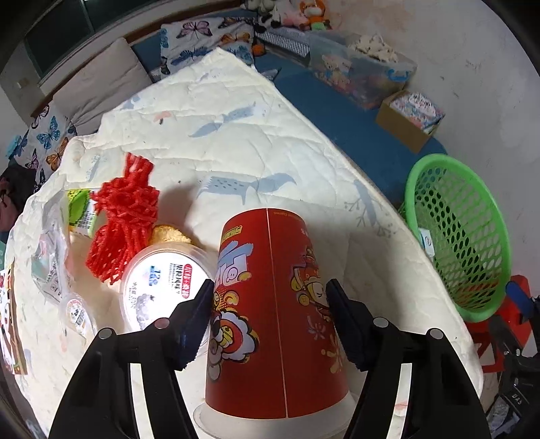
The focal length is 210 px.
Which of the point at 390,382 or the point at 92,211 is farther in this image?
the point at 92,211

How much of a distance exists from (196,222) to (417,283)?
0.684ft

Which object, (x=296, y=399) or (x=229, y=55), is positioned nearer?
(x=296, y=399)

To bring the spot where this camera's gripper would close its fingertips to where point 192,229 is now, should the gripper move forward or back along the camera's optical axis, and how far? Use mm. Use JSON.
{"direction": "forward", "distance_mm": 48}

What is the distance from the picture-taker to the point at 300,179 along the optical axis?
0.192m

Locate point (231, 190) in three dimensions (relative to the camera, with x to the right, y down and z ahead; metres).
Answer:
(-0.036, -0.037, 0.192)

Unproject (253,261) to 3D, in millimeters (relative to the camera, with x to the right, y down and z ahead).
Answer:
(-8, 16, 101)

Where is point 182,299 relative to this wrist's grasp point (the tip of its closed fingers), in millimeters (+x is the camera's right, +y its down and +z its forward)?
(-61, 14, 1)

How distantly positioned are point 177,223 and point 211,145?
0.326ft

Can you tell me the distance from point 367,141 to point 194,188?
25.36 inches

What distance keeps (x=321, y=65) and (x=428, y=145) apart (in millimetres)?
578

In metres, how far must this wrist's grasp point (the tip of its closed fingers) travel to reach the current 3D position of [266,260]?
0.036

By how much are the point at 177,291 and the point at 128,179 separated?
0.293 ft

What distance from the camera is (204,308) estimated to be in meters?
0.092

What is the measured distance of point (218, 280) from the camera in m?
0.106

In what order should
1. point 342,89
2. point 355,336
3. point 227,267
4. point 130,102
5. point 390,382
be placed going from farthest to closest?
point 342,89 → point 130,102 → point 227,267 → point 355,336 → point 390,382

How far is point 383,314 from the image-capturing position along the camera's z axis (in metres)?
0.140

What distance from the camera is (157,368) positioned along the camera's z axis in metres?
0.049

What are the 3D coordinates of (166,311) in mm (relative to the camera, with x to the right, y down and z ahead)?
(-74, 58, 128)

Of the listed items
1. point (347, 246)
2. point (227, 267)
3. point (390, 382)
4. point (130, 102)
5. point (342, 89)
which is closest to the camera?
point (390, 382)

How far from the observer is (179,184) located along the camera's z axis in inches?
7.86

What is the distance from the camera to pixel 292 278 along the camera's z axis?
0.096 meters

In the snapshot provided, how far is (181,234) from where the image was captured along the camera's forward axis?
156 millimetres

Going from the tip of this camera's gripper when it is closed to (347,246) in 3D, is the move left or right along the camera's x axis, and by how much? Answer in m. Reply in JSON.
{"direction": "right", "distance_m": 0.065}

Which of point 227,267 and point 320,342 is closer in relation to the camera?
point 320,342

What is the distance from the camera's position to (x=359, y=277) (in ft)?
0.506

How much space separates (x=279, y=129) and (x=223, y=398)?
246 millimetres
